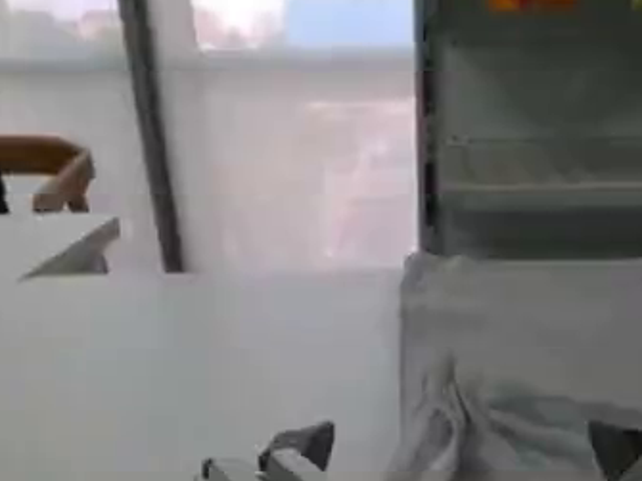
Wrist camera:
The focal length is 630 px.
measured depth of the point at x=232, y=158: 1.72 metres
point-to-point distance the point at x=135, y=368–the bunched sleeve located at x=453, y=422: 0.20 metres
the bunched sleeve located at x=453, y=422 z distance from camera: 0.30 metres
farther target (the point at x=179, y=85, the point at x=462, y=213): the point at x=179, y=85
